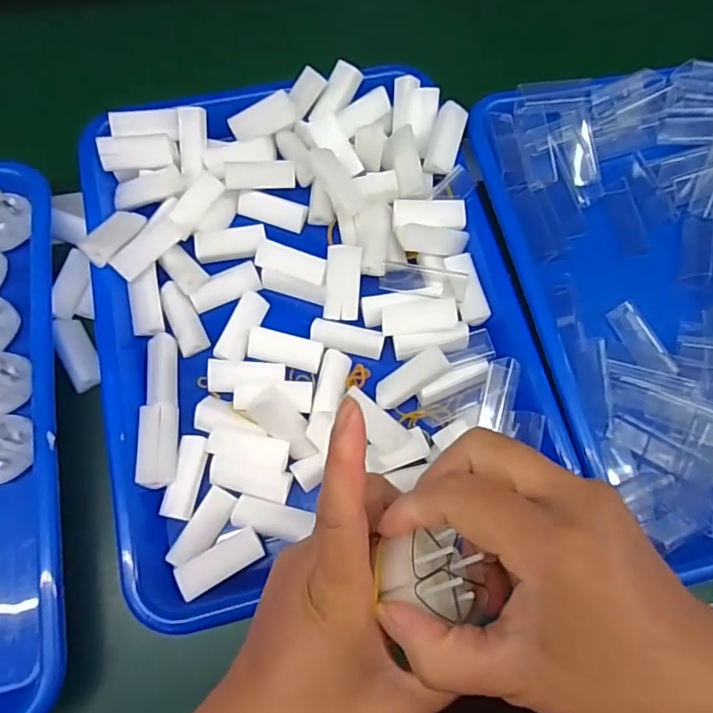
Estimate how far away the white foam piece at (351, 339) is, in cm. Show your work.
Edges: (309, 330), (382, 348)
True size: about 4.7 cm
Size in the image = sqrt((382 - 309)^2 + (348 - 330)^2) = 75 px
Focal length: about 550 px
Depth = focal length * true size / size in the image = 550 * 4.7 / 75 = 34.5 cm
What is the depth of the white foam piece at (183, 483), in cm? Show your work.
Edges: (198, 435), (174, 519)
True size: about 4.9 cm
Size in the image = sqrt((198 - 174)^2 + (519 - 435)^2) = 87 px
Depth = focal length * true size / size in the image = 550 * 4.9 / 87 = 31.0 cm
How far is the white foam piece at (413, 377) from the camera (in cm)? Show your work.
Edges: (376, 403), (444, 354)
True size: about 4.8 cm
Size in the image = sqrt((444 - 376)^2 + (403 - 354)^2) = 84 px
Depth = focal length * true size / size in the image = 550 * 4.8 / 84 = 31.4 cm
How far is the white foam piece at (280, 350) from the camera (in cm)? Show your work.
Edges: (248, 339), (321, 358)
True size: about 4.7 cm
Size in the image = sqrt((321 - 248)^2 + (358 - 339)^2) = 75 px
Depth = focal length * true size / size in the image = 550 * 4.7 / 75 = 34.5 cm
